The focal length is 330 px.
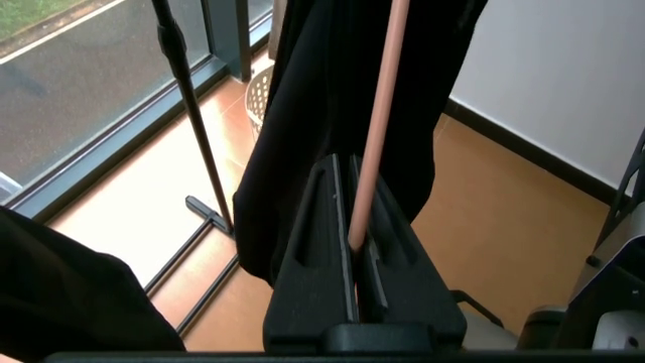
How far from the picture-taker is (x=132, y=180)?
1191mm

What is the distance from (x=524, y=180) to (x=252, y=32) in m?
1.43

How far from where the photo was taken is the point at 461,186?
1.37 m

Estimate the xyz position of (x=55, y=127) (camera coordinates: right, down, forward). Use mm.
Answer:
(-848, -173, 1034)

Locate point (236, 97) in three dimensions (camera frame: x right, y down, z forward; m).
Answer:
(-0.378, -0.376, 1.457)

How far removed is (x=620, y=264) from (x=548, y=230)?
1.18 meters

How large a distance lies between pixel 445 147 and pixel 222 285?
1.08 metres

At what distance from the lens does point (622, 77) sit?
1.09 m

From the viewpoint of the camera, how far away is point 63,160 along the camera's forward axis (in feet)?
3.67

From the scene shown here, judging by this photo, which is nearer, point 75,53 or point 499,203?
point 75,53

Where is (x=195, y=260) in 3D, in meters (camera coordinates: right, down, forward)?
(-0.422, 0.263, 1.091)

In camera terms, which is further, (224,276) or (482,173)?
(482,173)

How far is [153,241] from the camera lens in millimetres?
1100

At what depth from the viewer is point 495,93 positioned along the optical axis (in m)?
1.37

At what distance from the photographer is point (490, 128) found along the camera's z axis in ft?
4.86

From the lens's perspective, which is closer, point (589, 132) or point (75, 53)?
point (75, 53)

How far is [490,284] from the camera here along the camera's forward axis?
1177 millimetres

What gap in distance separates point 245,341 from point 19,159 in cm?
88.8

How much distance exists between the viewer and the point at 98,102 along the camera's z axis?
3.664ft

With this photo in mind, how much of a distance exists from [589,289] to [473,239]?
0.97 metres

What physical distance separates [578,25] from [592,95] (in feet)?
0.88
